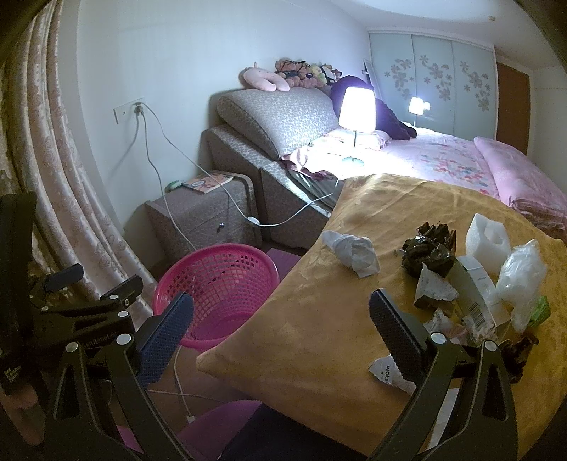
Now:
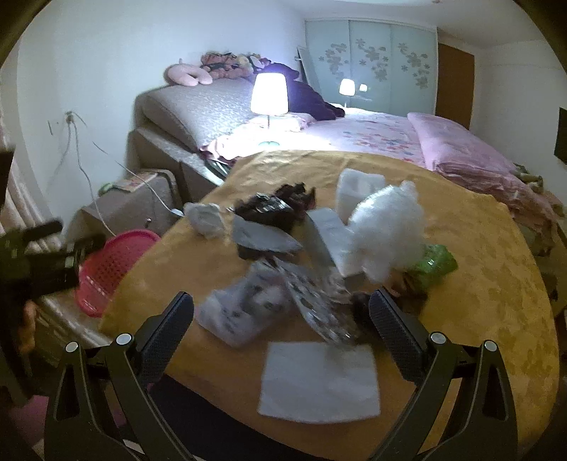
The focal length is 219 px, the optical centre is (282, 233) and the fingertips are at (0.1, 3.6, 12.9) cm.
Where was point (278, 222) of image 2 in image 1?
[440, 268]
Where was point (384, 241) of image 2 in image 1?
[528, 298]
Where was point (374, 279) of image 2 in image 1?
[517, 330]
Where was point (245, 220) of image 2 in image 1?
[425, 269]
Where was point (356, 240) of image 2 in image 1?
[508, 294]
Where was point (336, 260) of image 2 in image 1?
[490, 311]
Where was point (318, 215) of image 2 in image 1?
[467, 263]
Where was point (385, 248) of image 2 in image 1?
[528, 304]
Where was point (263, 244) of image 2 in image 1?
[437, 293]
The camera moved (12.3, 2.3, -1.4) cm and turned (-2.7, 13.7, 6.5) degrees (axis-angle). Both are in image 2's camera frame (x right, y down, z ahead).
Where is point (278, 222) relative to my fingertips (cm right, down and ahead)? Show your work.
Same point in image 1: (440, 268)
Lens distortion: too large to triangulate
Depth by eye: about 22.6 cm
Right of the camera = (x - centre x) * depth / focal length = (278 - 282) * 22.6 / 219 = -0.4 cm
Down from the camera = (y - centre y) * depth / focal length = (222 - 233) * 22.6 / 219 = -1.1 cm
Offset = (right, down, depth) - fingertips = (-0.4, -1.1, 22.6) - (0.1, 3.6, 12.9) = (-0.5, -4.7, 9.7) cm
If I closed now, would that point be between the fingertips? no
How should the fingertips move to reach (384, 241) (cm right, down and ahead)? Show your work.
Same point in image 1: (528, 298)
Lens distortion: too large to triangulate
Depth by eye: about 16.2 cm
Right of the camera: about 8.2 cm
Down from the camera: about 0.7 cm
Offset = (right, down, depth) - fingertips = (8.2, 0.7, 16.2) - (0.1, 3.6, 12.9) = (8.1, -2.9, 3.3) cm
If I closed now, would that point be between the fingertips? no
